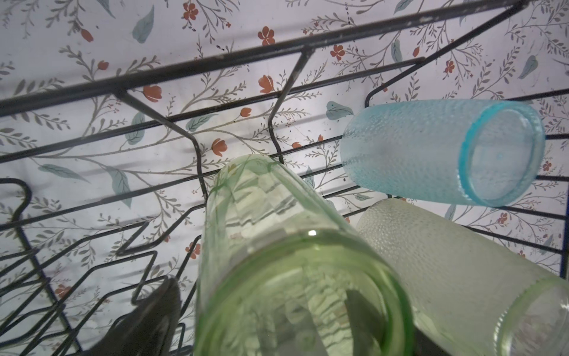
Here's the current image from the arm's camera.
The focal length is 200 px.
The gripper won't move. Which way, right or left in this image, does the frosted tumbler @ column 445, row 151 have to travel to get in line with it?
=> left
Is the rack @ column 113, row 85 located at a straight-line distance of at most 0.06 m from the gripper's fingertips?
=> no
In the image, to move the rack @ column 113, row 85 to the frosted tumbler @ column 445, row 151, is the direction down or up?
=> down
